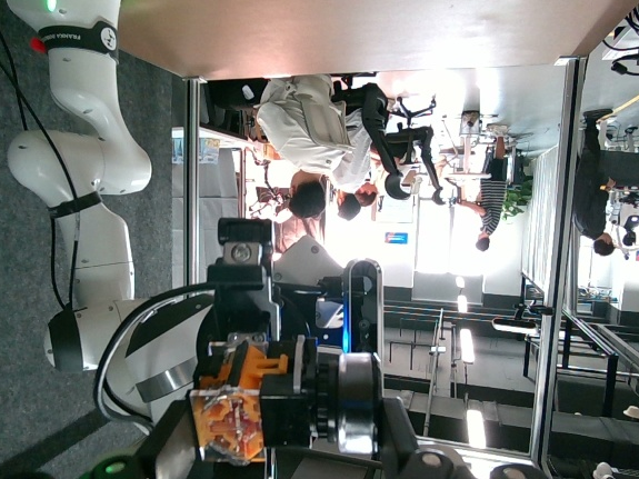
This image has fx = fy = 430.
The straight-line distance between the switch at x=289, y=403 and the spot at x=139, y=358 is 11.6 inches.
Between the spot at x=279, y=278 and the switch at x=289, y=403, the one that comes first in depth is the switch at x=289, y=403.
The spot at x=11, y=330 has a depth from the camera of 37.7 inches.
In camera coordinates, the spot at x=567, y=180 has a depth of 47.6 inches.
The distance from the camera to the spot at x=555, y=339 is 47.4 inches.
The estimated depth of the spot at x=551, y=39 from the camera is 42.1 inches.
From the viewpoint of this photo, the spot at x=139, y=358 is 15.2 inches away.
